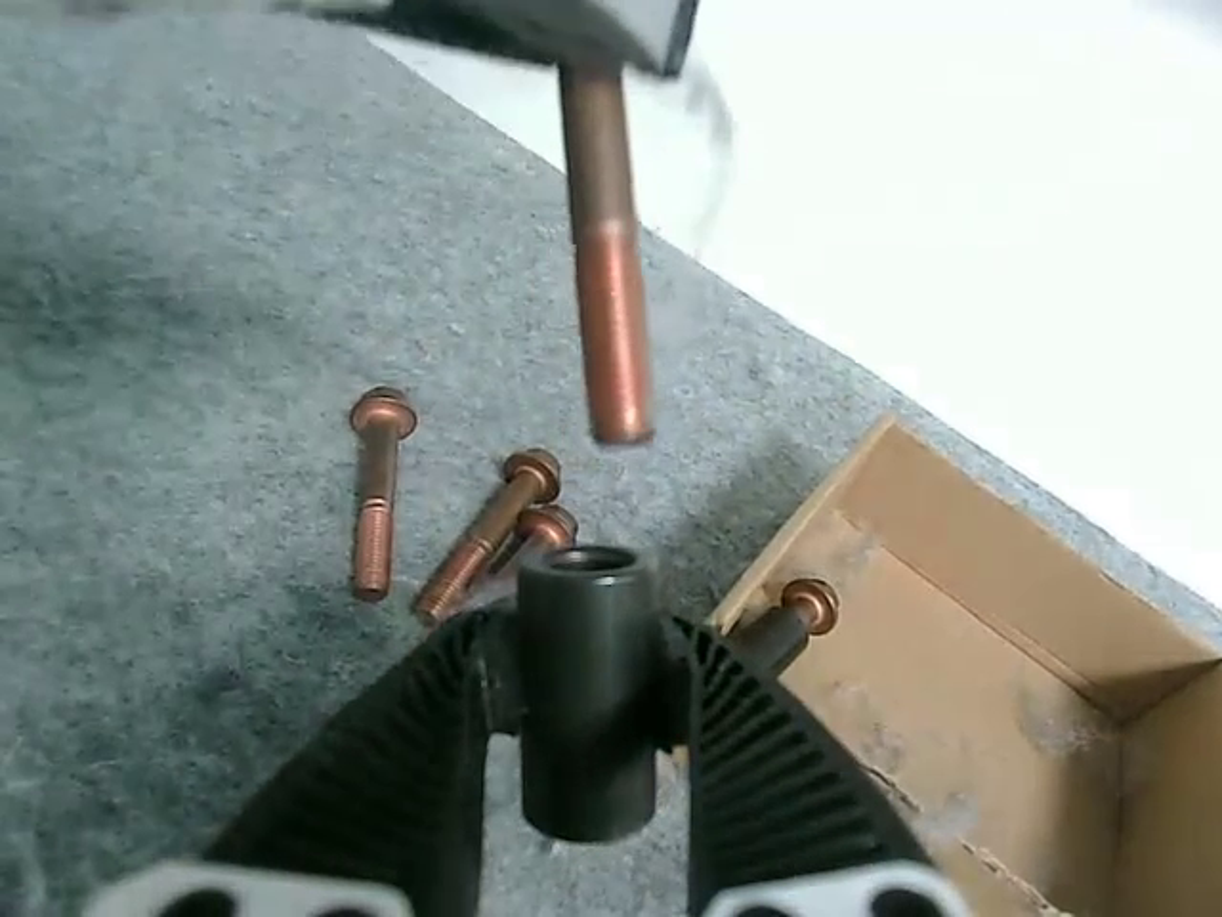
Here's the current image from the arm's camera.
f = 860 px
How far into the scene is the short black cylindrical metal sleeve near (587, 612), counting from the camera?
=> The camera is 11.0 centimetres from the short black cylindrical metal sleeve near (587, 612).
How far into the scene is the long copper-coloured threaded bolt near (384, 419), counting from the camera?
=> The camera is 27.8 centimetres from the long copper-coloured threaded bolt near (384, 419).
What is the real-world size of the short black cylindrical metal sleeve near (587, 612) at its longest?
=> That's around 3.9 centimetres.
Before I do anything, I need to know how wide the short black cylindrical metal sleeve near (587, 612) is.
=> I'd say 1.7 centimetres.
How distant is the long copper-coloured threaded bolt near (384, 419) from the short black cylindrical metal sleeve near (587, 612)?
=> Best guess: 18.7 centimetres.
